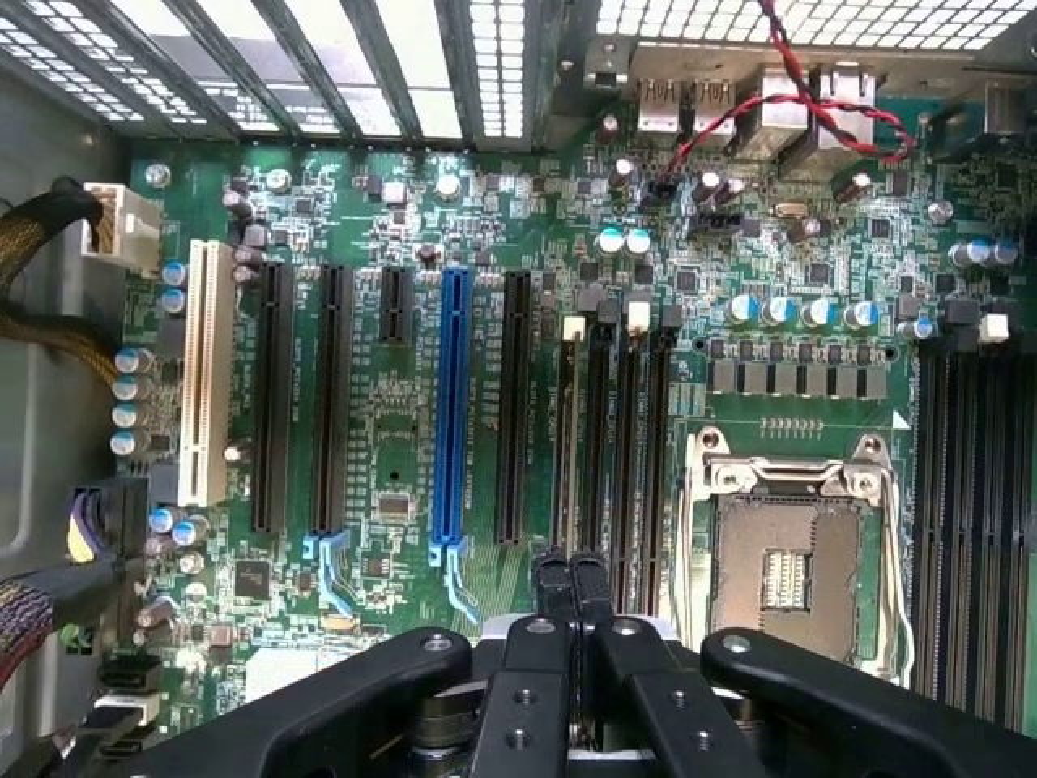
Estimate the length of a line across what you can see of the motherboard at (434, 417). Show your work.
True size ~ 27.3 cm
Edge pixels: (113, 438), (923, 387)
Size in the image = sqrt((923 - 113)**2 + (438 - 387)**2) = 812 px
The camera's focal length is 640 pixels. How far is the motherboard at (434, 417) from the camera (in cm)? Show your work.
Distance = focal length * true size / size in the image = 640 * 27.3 / 812 = 21.5 cm
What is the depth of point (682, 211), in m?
0.22
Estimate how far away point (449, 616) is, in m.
0.22
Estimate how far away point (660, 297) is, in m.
0.22
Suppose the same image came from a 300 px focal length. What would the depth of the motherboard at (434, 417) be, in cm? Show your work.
Distance = focal length * true size / size in the image = 300 * 27.3 / 812 = 10.1 cm
